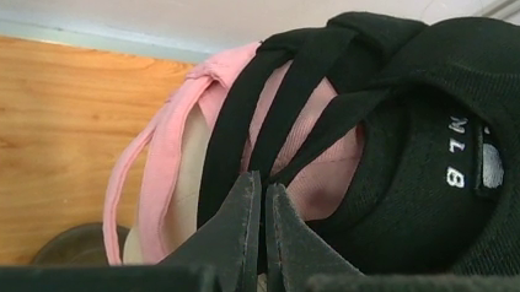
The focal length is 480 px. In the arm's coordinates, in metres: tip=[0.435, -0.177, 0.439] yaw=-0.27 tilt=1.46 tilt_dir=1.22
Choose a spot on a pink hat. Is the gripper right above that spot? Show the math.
Pink hat: pixel (176, 134)
Going straight down, the gripper lands at: (262, 191)
Gap right in the image ~ -0.020 m
Gap up in the image ~ 0.024 m
Image right, in the arm's axes = (cos(yaw), sin(yaw)) = (cos(-0.27), sin(-0.27)) = (0.964, -0.267)
Image up, in the arm's axes = (-sin(yaw), cos(yaw)) = (0.267, 0.964)
Move = gap right * image right + gap up * image up = -0.020 * (0.964, -0.267) + 0.024 * (0.267, 0.964) = (-0.013, 0.028) m
New position = tip + move = (0.435, -0.177) + (-0.013, 0.028) = (0.422, -0.149) m
Distance to move = sqrt((-0.013)**2 + 0.028**2) = 0.031 m
Lined up (within 0.02 m)? 0.031 >= 0.02, so no
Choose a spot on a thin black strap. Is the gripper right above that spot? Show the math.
Thin black strap: pixel (230, 130)
Going straight down, the gripper lands at: (262, 191)
Gap right in the image ~ -0.012 m
Gap up in the image ~ 0.017 m
Image right, in the arm's axes = (cos(yaw), sin(yaw)) = (cos(-0.27), sin(-0.27)) = (0.964, -0.267)
Image up, in the arm's axes = (-sin(yaw), cos(yaw)) = (0.267, 0.964)
Move = gap right * image right + gap up * image up = -0.012 * (0.964, -0.267) + 0.017 * (0.267, 0.964) = (-0.007, 0.020) m
New position = tip + move = (0.435, -0.177) + (-0.007, 0.020) = (0.428, -0.157) m
Distance to move = sqrt((-0.007)**2 + 0.020**2) = 0.021 m
Lined up (within 0.02 m)? 0.021 >= 0.02, so no
